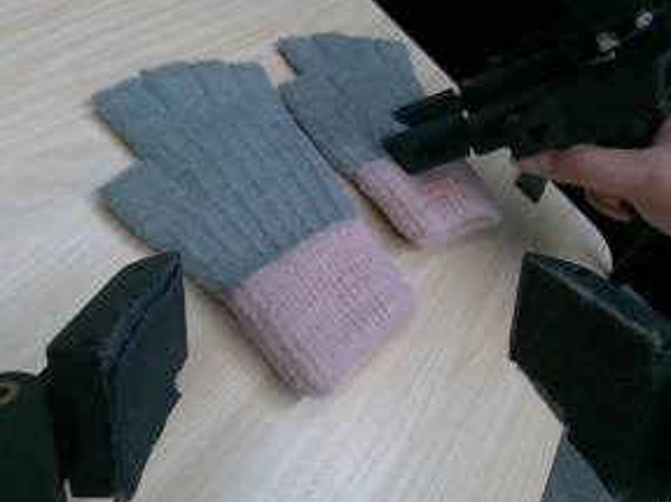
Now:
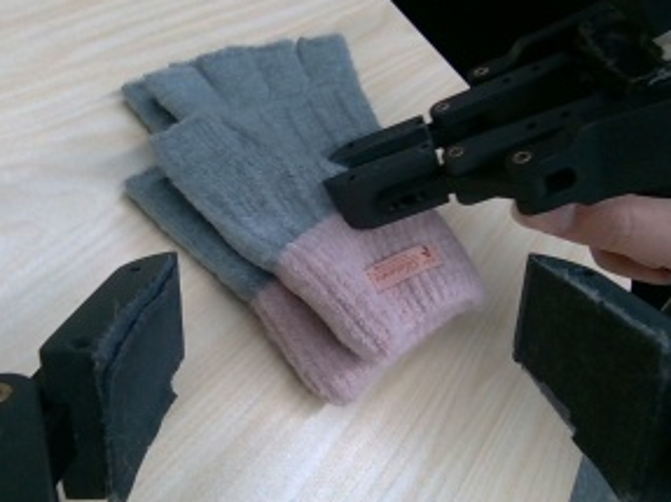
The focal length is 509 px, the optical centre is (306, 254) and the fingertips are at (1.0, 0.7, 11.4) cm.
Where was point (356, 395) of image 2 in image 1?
[332, 387]
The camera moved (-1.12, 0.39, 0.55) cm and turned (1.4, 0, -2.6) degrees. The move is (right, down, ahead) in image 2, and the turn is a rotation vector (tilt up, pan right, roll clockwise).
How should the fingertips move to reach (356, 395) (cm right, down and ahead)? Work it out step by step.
Match in image 1: (332, 387)
Lens distortion: small
With the camera's turn undone = (332, 387) rotated by (-1.4, 0, 2.6) degrees = (326, 401)
Parallax in x = 326 - 356 = -30 px
Pixels from centre = 326 - 306 = 20 px
Depth = (focal length × move right - pixels from centre × move ahead) / parallax = (509 × (-1.12) - 20 × 0.55) / (-30) = (-570.08 - 11) / (-30) = -581.08 / (-30) = 19.4 cm
Right of the camera = (x - centre x) × depth / focal length = (356 - 306) × 19.4 / 509 = 1.9 cm
Down from the camera = (y - centre y) × depth / focal length = (395 - 254) × 19.4 / 509 = 5.4 cm
Offset = (right, down, depth) - fingertips = (1.9, 5.4, 19.4) - (1.0, 0.7, 11.4) = (0.9, 4.7, 8.0) cm
If I closed now, would that point be between the fingertips? no
